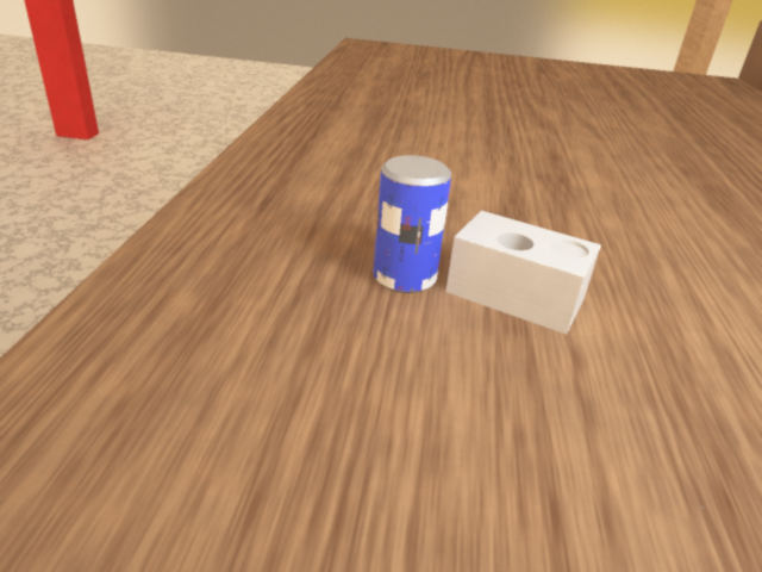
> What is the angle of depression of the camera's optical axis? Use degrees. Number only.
33
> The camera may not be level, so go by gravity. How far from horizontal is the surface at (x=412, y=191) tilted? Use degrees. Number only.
89
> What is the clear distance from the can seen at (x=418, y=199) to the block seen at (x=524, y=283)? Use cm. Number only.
1.4
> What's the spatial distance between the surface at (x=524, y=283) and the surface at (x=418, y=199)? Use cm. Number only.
12.6
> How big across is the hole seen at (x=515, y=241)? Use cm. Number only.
3.6
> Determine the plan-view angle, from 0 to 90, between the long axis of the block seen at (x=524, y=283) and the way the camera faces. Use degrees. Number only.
63
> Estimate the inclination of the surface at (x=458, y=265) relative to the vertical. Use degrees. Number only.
0
